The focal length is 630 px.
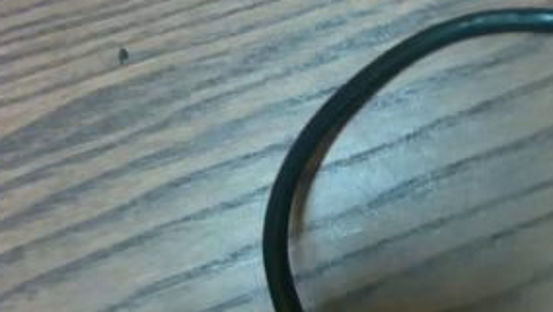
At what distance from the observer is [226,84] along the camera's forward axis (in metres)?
0.16

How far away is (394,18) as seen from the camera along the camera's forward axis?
0.498 feet

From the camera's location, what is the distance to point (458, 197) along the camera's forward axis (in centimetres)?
14.2

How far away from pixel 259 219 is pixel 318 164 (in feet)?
0.06

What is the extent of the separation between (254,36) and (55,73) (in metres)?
0.05

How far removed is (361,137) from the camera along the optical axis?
0.485 ft

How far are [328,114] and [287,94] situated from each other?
0.01 meters

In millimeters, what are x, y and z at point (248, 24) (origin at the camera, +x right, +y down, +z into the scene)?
(-6, -32, 158)

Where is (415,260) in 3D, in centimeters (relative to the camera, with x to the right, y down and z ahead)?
(3.2, 2.4, 14.1)

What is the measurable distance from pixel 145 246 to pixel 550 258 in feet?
0.31

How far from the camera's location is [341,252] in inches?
5.67

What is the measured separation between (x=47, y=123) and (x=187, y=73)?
0.117 feet

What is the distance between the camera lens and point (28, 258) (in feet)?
0.51

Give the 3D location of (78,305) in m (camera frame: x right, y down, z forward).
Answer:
(-0.045, 0.035, 0.152)

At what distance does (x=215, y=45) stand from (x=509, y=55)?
71 mm

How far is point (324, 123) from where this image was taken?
0.15 m

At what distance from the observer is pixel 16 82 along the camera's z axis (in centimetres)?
16.4

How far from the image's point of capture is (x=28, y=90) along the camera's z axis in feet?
0.54
